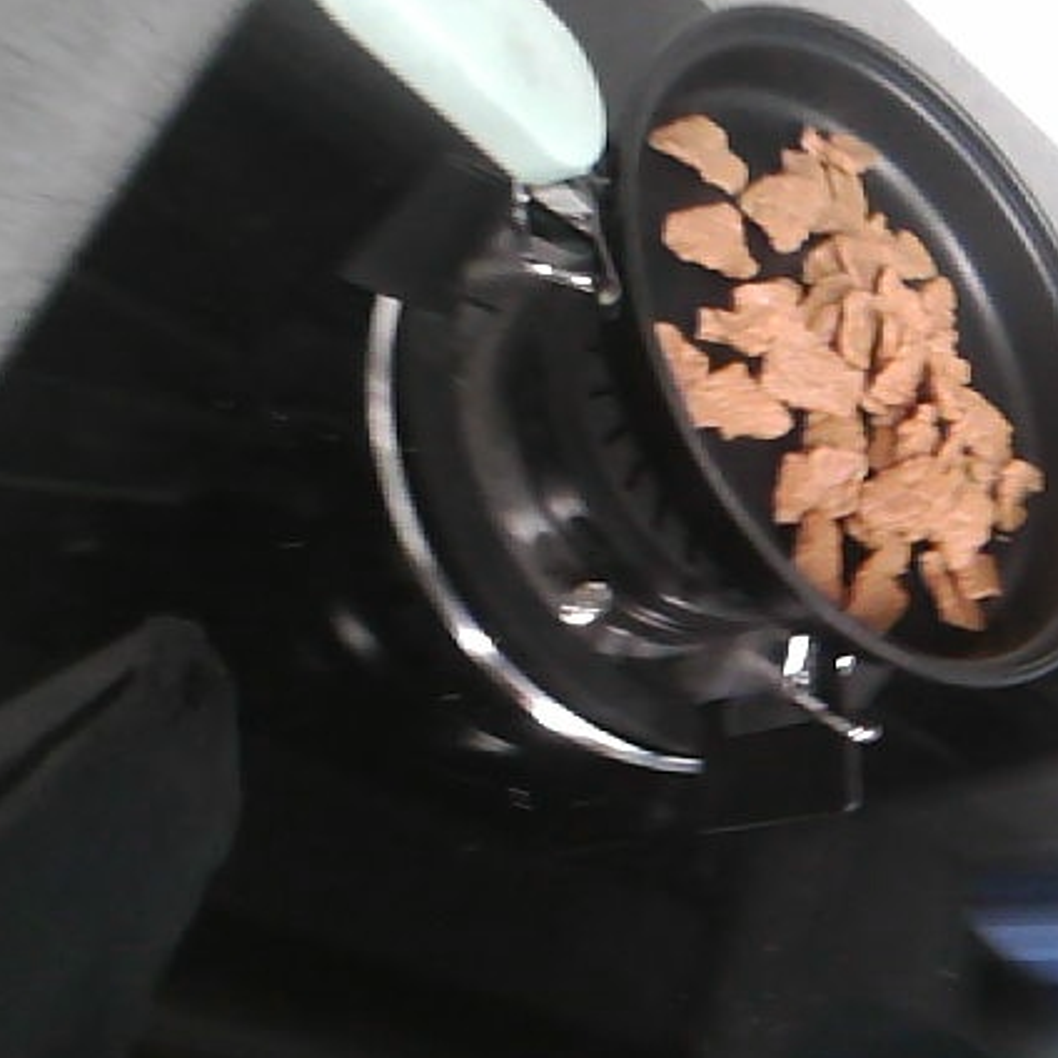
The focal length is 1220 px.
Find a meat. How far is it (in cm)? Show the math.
Location: (689, 138)
Endpoints: (670, 126), (747, 176)
Apparent size = √((747 - 670)² + (176 - 126)²) = 92 px
Actual size ≈ 2.3 cm
Depth = focal length · actual size / apparent size = 1220 · 2.3 / 92 = 30.5 cm
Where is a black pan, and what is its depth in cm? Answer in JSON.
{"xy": [772, 73], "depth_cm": 29.8}
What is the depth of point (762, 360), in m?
0.271
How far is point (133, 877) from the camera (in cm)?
8.1
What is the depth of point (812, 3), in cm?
46.4
